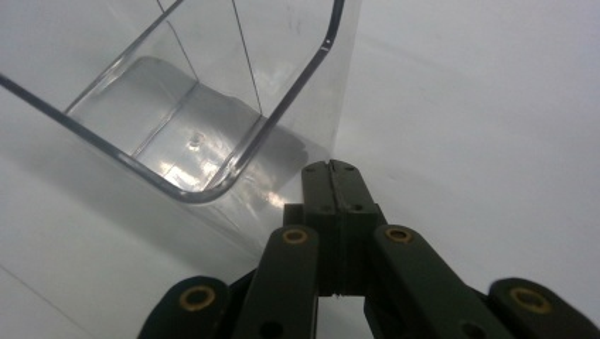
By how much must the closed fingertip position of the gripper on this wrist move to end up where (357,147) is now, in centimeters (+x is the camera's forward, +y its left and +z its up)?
(3.7, -1.9, 1.7)

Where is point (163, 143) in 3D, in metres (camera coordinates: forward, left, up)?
(0.156, 0.069, 0.013)

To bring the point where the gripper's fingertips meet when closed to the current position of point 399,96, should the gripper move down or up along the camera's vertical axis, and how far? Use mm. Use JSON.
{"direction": "up", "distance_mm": 44}

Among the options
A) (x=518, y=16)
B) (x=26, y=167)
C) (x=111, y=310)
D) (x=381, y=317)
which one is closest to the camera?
(x=381, y=317)

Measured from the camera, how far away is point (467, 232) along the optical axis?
13.2 cm

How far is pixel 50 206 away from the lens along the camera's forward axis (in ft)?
0.471

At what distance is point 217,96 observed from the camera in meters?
0.167

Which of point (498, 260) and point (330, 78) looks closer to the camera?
point (498, 260)

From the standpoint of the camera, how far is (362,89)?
0.162m

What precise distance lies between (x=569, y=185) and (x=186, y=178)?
17.6cm

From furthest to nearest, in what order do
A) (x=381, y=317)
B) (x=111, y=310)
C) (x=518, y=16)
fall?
1. (x=518, y=16)
2. (x=111, y=310)
3. (x=381, y=317)

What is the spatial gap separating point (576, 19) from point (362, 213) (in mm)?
193

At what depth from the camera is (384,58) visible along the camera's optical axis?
169 millimetres

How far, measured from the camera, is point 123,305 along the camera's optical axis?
126mm

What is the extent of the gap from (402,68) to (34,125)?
198mm

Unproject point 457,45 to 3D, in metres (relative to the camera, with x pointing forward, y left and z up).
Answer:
(0.170, -0.088, 0.068)

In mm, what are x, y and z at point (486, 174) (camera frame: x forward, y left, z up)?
(141, -86, -3)

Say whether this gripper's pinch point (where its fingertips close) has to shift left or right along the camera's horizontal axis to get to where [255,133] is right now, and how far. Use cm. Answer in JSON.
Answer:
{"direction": "left", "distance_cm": 3.1}

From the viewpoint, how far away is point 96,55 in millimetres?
180

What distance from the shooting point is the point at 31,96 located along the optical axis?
0.552ft

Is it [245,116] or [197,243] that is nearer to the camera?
[197,243]

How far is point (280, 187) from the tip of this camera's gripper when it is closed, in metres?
0.027

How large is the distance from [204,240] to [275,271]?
3.33 inches

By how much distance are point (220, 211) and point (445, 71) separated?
136 mm

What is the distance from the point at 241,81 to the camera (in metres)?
0.171

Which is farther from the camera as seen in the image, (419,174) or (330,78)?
(330,78)

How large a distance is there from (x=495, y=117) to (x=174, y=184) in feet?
0.528
